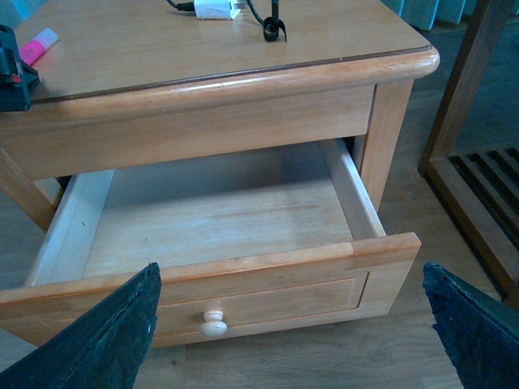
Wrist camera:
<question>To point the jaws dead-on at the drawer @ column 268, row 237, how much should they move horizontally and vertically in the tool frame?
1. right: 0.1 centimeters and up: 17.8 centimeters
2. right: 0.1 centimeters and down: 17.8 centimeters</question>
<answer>2.</answer>
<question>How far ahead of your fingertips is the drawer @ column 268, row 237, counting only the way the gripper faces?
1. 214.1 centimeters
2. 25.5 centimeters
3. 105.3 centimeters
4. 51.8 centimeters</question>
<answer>2.</answer>
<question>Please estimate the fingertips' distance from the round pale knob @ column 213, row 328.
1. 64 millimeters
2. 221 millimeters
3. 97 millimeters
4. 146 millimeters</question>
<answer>2.</answer>
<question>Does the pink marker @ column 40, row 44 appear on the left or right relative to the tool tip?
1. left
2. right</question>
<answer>1.</answer>
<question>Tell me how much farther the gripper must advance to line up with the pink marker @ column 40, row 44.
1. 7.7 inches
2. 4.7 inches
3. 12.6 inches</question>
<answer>3.</answer>
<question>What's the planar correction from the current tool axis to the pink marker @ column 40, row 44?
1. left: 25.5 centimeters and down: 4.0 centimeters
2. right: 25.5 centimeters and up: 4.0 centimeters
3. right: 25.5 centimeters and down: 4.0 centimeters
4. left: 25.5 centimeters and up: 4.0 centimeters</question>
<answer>4.</answer>
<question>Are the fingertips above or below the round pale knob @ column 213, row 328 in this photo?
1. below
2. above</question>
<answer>2.</answer>
